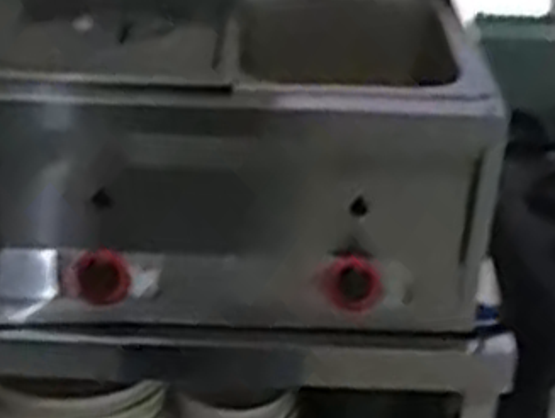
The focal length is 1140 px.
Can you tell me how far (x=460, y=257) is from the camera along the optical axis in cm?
121.5

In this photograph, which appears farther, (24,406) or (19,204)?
(24,406)

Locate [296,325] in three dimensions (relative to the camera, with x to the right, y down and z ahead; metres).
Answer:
(0.021, 0.131, 1.280)

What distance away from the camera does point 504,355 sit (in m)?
1.29

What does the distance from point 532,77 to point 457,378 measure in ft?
1.90

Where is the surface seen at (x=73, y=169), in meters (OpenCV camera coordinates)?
(-0.209, -0.041, 1.178)

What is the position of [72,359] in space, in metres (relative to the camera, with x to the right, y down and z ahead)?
(-0.240, 0.175, 1.326)

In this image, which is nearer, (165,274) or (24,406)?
(165,274)

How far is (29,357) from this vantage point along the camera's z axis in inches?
51.71

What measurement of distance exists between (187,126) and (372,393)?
394 mm

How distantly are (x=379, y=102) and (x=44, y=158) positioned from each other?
13.65 inches

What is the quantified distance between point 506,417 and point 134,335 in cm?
43.2

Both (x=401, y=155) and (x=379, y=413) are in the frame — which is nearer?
(x=401, y=155)

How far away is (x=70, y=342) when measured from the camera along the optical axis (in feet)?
4.29

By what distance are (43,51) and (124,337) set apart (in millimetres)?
331

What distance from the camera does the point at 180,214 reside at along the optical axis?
122.7 centimetres

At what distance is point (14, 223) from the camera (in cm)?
118.2

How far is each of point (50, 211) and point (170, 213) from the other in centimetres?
12.6

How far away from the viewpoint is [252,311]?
1.26 m

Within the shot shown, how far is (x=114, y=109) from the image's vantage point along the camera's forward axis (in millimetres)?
1186

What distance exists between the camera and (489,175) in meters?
1.17
